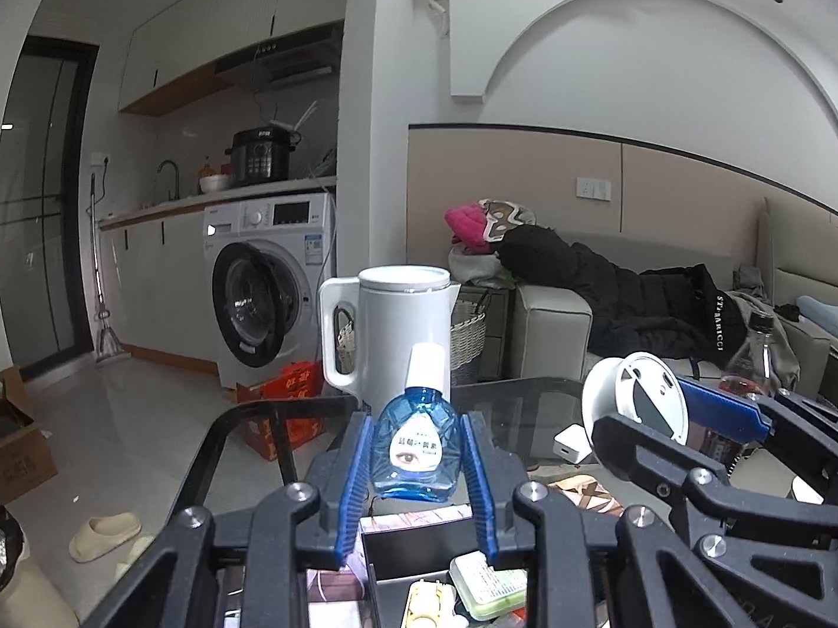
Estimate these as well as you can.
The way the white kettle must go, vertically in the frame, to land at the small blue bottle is down.
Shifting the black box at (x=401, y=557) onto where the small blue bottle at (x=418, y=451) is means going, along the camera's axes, 1.3 cm to the right, 15.0 cm up and 14.8 cm back.
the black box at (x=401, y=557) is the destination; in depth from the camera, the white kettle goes closer
